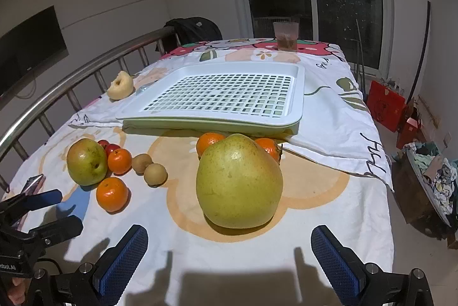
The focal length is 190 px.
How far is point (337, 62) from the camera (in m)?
0.441
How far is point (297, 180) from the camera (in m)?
0.195
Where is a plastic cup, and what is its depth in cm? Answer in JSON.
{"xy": [285, 36], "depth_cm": 50.9}
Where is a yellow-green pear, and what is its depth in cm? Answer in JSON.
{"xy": [239, 182], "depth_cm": 13.2}
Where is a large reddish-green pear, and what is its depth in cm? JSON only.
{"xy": [87, 161], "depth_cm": 20.4}
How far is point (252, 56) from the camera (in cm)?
50.1
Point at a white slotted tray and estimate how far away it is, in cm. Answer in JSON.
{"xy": [297, 98], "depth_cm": 24.1}
